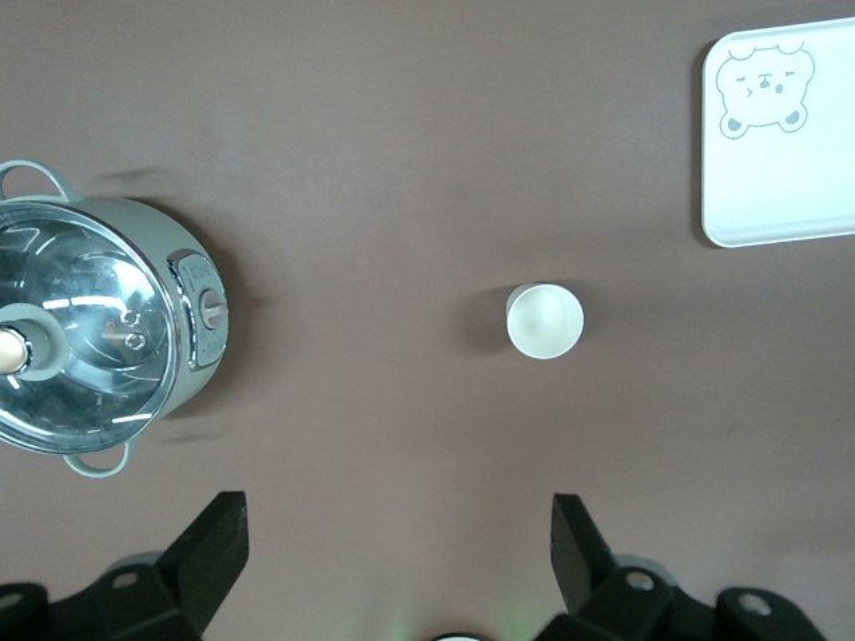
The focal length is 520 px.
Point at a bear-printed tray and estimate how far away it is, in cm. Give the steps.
Position in the image: (779, 86)
Opposite edges: (778, 28), (778, 241)
Size in pixels = 241 - 28 = 213 px
Real size ≈ 22.0 cm
Distance from the camera = focal length · real size / size in pixels = 520 · 22.0 / 213 = 53.7 cm
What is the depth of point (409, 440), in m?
0.643
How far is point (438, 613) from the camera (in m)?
0.698
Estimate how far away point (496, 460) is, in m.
0.648
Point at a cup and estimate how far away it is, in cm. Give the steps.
Position in the image: (544, 314)
Opposite edges: (506, 321), (583, 321)
Size in pixels = 583 - 506 = 77 px
Real size ≈ 7.7 cm
Distance from the camera = focal length · real size / size in pixels = 520 · 7.7 / 77 = 52.0 cm
